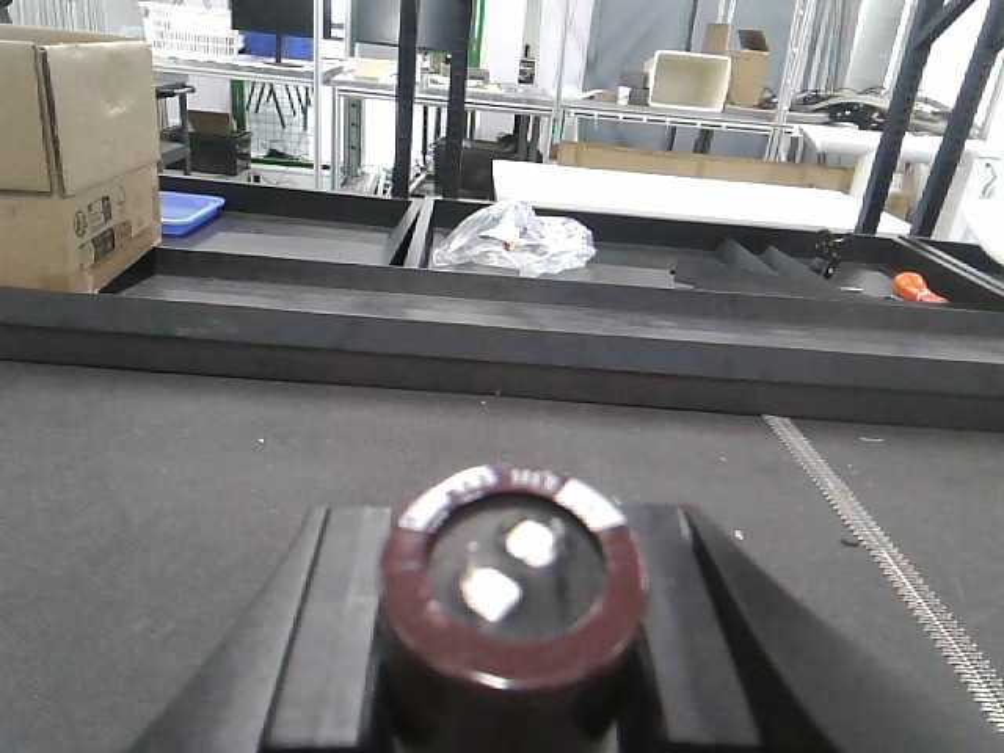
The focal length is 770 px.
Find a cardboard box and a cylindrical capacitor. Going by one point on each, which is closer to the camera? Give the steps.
Cardboard box: pixel (79, 105), depth ≈ 74.2 cm
Cylindrical capacitor: pixel (513, 573), depth ≈ 8.7 cm
Depths: 8.7 < 74.2
Answer: cylindrical capacitor
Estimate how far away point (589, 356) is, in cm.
76.2
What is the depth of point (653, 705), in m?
0.079
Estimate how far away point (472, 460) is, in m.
0.668
